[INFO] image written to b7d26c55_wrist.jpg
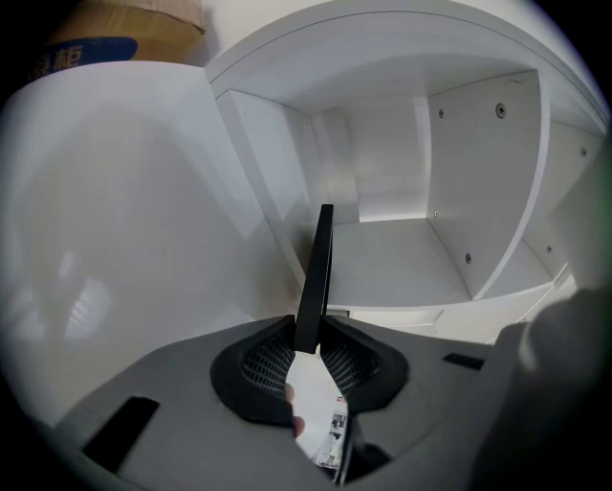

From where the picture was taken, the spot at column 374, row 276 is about 0.219m away.
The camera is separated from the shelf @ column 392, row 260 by 0.231m.
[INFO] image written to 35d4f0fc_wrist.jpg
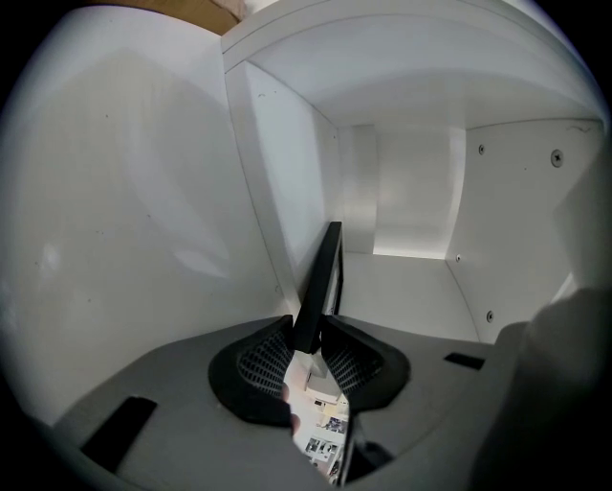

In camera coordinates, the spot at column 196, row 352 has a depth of 0.046m.
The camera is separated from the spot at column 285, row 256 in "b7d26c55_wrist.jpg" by 0.156m.
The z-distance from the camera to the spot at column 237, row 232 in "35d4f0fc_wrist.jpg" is 0.071m.
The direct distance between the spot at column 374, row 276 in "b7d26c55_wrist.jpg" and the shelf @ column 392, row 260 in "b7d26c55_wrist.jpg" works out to 0.049m.
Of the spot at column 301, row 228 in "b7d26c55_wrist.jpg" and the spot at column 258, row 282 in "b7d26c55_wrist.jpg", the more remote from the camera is the spot at column 301, row 228 in "b7d26c55_wrist.jpg".
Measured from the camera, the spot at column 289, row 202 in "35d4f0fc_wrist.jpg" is 0.092m away.
